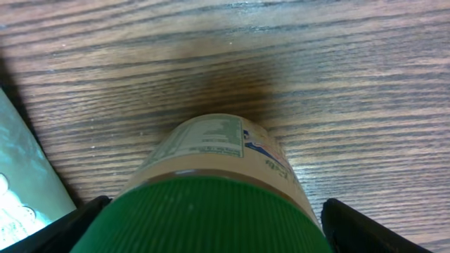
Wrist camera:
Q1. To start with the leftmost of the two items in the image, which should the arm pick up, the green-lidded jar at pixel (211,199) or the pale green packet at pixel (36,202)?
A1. The pale green packet.

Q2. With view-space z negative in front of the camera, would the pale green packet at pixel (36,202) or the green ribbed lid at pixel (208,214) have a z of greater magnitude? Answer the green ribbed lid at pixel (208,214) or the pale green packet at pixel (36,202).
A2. The pale green packet.

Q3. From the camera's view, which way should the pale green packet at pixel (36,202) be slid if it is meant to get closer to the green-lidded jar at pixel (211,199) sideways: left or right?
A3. Right.

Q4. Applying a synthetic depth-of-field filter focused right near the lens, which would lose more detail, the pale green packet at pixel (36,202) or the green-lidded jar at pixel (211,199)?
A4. The pale green packet.

